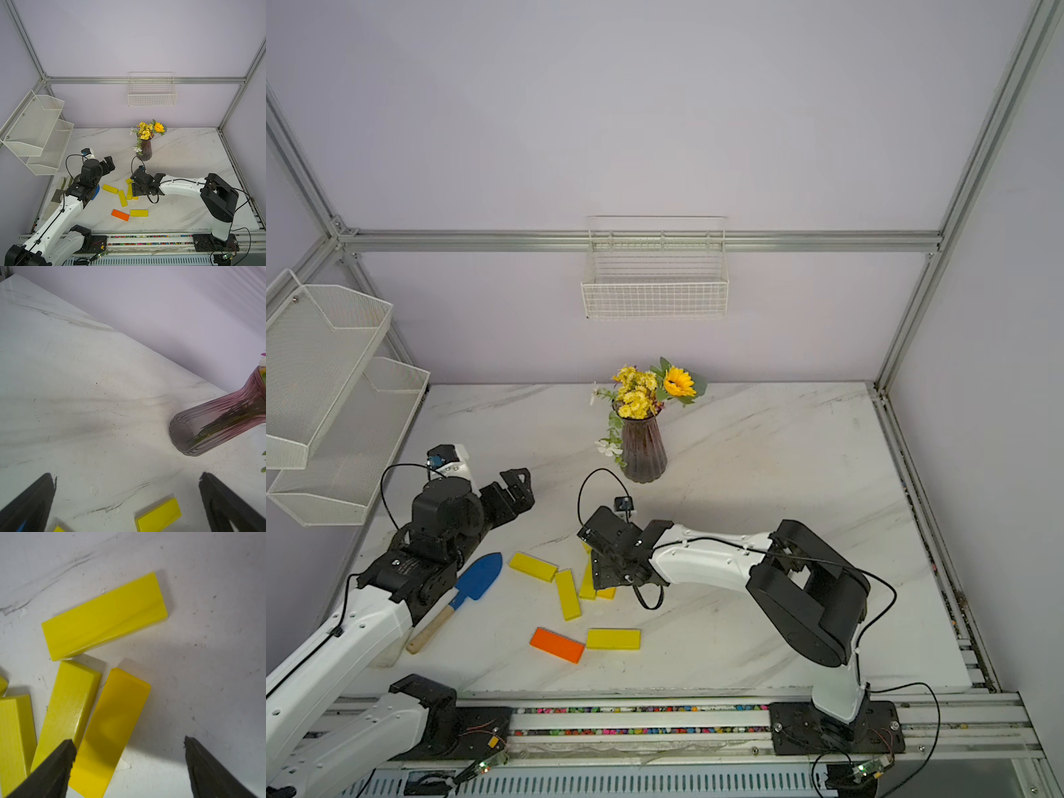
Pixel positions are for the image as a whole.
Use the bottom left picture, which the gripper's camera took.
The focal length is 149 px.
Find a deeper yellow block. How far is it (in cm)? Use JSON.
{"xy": [113, 716], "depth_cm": 10.4}
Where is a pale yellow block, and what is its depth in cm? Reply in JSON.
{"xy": [67, 707], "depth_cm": 11.5}
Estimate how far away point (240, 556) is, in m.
0.099
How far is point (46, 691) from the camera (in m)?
0.132
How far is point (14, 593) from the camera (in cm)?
13.4
